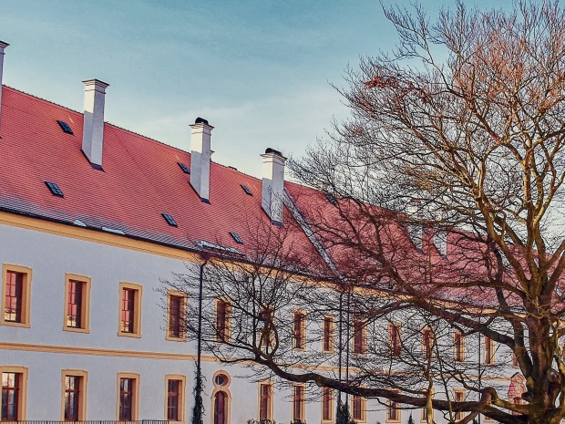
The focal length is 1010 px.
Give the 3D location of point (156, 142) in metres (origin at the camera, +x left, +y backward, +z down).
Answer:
(6.07, -50.91, -3.32)

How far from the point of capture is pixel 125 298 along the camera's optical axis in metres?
42.7

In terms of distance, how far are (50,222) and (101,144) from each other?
7.48 m

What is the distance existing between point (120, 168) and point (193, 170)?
4917mm

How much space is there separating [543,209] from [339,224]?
596 cm

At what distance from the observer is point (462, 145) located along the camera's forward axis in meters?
27.2

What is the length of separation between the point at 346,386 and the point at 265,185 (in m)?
25.8

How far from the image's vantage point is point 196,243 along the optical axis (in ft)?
150

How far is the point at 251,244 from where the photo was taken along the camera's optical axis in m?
45.1

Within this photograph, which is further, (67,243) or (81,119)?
(81,119)

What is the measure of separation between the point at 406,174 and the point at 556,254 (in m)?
4.89

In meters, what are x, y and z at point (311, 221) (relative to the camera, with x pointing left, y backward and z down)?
(-0.84, -29.31, 0.27)

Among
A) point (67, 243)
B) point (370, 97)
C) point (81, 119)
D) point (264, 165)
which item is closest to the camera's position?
point (370, 97)

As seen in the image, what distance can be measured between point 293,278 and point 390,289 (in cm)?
999

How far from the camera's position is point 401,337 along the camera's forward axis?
1169 inches

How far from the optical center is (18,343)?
124 feet

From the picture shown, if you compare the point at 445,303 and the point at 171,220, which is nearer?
the point at 445,303

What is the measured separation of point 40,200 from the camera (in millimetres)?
39725

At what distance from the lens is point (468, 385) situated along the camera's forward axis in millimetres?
28350

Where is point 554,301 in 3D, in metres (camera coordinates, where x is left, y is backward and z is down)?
(-7.65, -27.82, 2.49)

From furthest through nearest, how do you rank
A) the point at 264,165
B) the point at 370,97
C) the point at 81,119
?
the point at 264,165
the point at 81,119
the point at 370,97

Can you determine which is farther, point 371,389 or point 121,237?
point 121,237

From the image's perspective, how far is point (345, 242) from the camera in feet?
90.4
